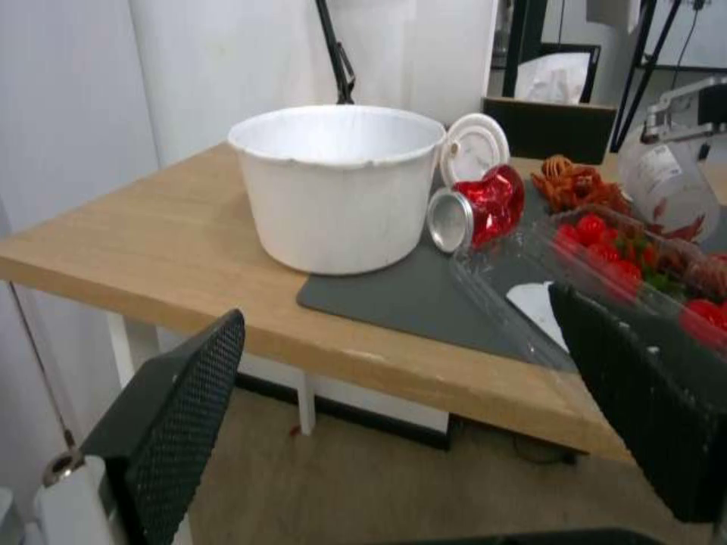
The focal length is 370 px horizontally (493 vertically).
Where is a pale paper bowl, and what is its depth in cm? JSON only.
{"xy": [341, 185], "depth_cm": 30.6}
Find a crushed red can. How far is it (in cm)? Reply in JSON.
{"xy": [481, 208], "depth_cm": 39.1}
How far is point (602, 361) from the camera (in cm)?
9.5
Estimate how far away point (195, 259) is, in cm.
39.1
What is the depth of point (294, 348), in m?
0.296
